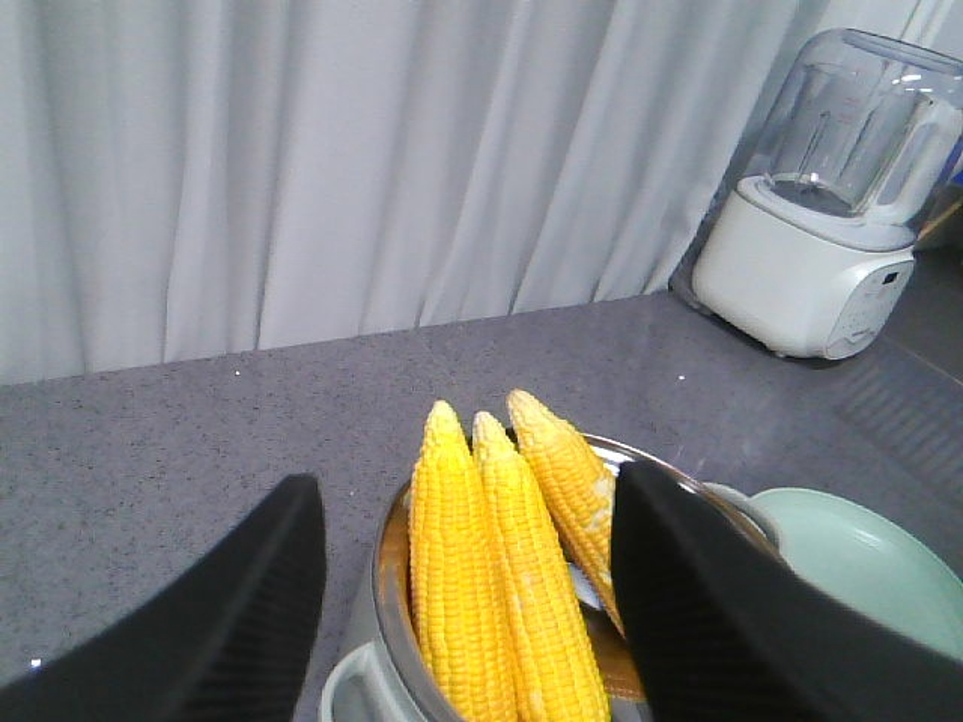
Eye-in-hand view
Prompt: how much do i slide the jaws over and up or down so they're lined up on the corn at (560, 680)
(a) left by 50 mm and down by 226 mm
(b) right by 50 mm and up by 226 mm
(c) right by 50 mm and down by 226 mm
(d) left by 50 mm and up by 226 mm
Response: (c)

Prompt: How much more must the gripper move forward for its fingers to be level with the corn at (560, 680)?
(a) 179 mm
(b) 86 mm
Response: (a)

